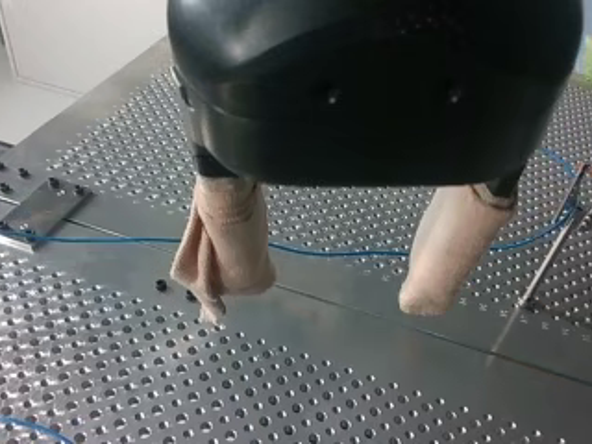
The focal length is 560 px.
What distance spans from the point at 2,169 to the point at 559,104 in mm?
813

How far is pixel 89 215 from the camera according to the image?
58.9cm

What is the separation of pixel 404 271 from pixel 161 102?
16.38 inches

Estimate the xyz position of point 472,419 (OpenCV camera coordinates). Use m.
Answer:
(0.144, 0.161, 0.453)

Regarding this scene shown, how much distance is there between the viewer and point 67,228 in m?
0.571

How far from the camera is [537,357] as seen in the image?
508 millimetres

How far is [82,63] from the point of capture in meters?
1.920

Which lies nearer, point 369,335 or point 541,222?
point 369,335

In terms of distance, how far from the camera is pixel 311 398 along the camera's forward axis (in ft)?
1.481

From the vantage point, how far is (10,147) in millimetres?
701

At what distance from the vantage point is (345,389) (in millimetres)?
463

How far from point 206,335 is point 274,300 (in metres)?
0.073

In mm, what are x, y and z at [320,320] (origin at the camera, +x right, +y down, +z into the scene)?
(23, 91, 514)

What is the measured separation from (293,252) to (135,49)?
1.449m

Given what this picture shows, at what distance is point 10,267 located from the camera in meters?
0.524

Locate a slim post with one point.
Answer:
(550, 252)

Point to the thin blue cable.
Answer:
[332,254]

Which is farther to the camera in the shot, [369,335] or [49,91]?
[49,91]

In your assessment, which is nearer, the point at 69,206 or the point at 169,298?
the point at 169,298
